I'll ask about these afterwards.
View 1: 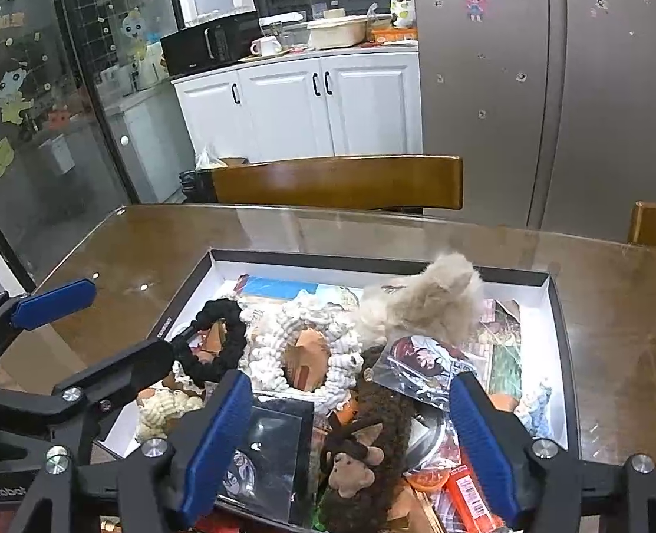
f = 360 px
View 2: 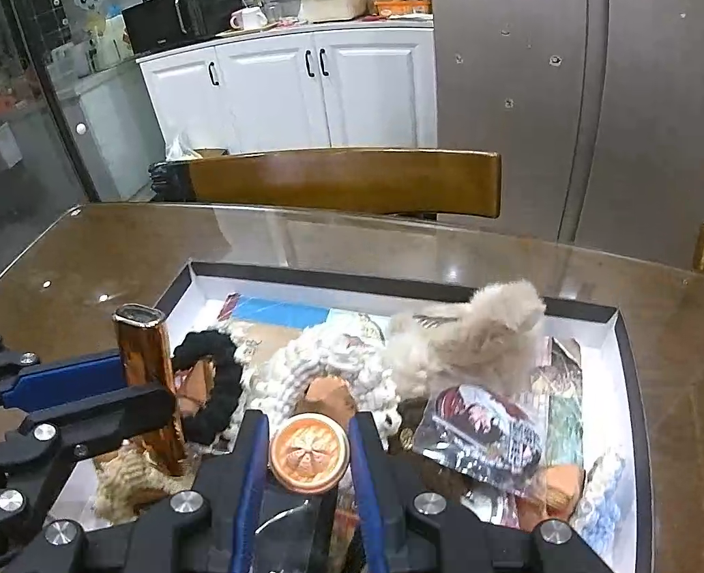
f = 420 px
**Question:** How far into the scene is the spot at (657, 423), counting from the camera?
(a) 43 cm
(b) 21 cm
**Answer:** (b)

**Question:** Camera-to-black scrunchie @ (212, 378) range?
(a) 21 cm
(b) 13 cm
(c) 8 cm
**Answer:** (a)

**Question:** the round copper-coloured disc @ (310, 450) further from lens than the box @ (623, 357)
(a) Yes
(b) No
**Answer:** (b)

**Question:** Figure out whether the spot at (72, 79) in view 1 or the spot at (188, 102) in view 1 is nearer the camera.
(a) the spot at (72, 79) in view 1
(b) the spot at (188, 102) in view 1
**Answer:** (a)

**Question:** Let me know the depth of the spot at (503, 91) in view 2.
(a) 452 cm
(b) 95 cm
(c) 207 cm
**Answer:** (b)

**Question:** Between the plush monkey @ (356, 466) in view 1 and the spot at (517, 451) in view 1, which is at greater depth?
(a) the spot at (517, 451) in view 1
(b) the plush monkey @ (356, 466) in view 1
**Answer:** (b)

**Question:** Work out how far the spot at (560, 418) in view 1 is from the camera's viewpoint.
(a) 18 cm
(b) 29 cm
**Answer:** (a)

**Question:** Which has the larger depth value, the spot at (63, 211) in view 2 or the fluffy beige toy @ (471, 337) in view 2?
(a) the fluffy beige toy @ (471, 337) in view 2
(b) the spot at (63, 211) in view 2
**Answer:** (b)

